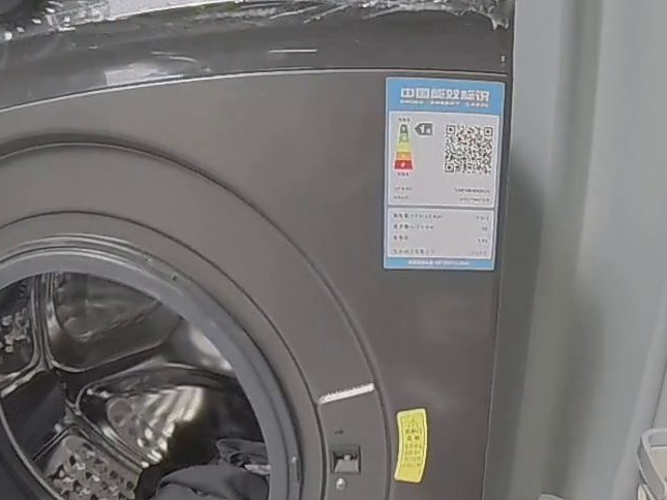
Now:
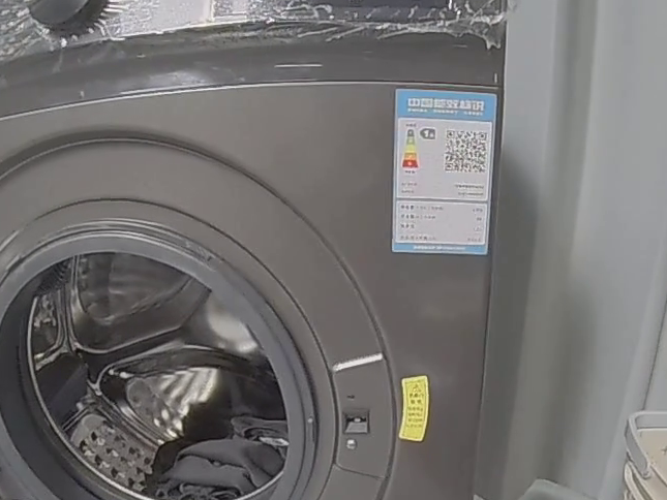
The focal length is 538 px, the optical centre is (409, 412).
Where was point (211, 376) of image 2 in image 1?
[196, 394]
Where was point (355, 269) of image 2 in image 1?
[340, 287]
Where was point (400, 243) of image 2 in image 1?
[393, 257]
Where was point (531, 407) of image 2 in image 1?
[535, 422]
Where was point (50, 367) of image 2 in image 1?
[24, 387]
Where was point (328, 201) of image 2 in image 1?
[309, 210]
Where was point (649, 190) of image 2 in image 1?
[659, 193]
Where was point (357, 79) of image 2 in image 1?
[341, 67]
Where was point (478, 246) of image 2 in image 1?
[482, 259]
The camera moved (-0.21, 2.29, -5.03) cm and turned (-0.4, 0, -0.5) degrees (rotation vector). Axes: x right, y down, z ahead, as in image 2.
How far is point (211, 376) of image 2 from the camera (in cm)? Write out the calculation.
Match in image 1: (196, 394)
Lens distortion: too large to triangulate
Depth by eye ≈ 78.2 cm
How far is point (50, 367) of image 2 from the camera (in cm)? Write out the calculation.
Match in image 1: (24, 387)
Lens distortion: too large to triangulate
Depth by eye ≈ 66.7 cm
